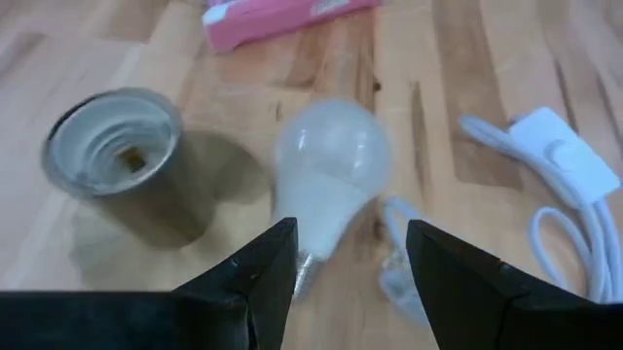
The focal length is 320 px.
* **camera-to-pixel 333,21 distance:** 25 cm.
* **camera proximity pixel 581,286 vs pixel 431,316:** Pixel 431,316.
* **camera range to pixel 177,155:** 10 cm.
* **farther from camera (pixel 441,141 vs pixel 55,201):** Pixel 441,141.
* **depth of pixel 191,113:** 20 cm.
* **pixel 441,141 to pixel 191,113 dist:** 16 cm.
